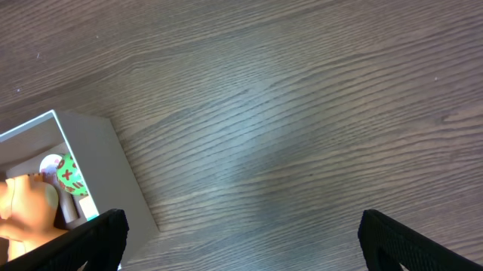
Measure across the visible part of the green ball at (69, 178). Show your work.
Real span ≈ 4.8 cm
Edge pixels: (61, 160), (77, 195)
Apparent span = √((77 - 61)² + (195 - 160)²) = 38 px
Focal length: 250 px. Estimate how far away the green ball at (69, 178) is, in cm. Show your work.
Distance from the camera = focal length × real span / apparent span = 250 × 4.8 / 38 = 31.6 cm
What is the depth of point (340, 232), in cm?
33.7
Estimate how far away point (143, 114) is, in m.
0.36
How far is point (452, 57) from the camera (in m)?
0.33
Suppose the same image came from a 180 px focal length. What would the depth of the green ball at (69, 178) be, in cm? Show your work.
Distance from the camera = focal length × real span / apparent span = 180 × 4.8 / 38 = 22.7 cm
